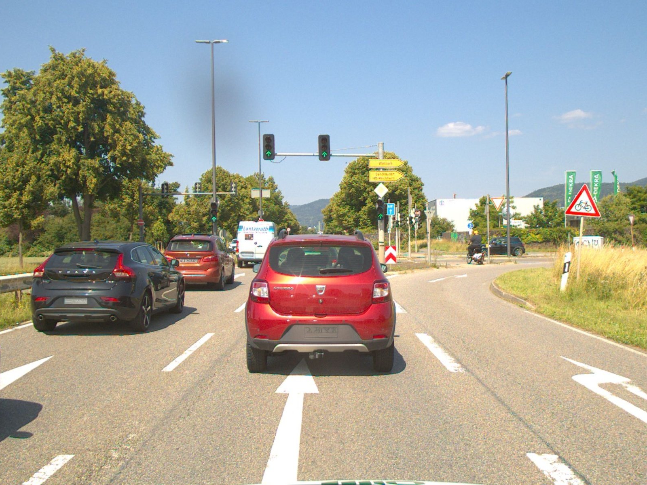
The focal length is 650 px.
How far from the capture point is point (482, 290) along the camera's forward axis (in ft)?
63.4

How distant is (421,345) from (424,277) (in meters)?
16.1

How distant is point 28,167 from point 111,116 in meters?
10.1

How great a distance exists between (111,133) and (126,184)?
17.7 meters

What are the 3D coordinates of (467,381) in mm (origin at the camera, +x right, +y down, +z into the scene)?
(1553, 1423, 6999)

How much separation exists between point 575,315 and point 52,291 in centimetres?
924

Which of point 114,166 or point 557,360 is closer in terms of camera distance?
point 557,360

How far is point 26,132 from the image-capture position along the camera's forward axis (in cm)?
5139

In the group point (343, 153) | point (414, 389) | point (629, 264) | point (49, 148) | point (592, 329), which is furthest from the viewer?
point (49, 148)

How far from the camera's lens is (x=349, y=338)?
7037 mm

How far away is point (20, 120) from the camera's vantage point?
2043 inches

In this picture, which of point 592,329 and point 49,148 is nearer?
point 592,329

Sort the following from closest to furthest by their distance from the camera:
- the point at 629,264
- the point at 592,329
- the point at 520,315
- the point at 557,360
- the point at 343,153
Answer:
1. the point at 557,360
2. the point at 592,329
3. the point at 520,315
4. the point at 629,264
5. the point at 343,153

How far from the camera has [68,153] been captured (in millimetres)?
52649

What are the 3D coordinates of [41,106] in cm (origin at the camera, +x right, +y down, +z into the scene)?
(-2362, -1088, 5522)

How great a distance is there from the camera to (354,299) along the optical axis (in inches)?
279

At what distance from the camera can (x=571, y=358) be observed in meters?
8.31

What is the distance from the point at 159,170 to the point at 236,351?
5023 cm

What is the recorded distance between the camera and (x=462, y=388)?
6.59 m

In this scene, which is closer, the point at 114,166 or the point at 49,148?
the point at 49,148

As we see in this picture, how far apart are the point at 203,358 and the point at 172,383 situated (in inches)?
54.8

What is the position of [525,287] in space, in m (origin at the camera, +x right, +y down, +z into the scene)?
(5.40, 1.16, 17.37)

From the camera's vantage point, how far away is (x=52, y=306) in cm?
1004
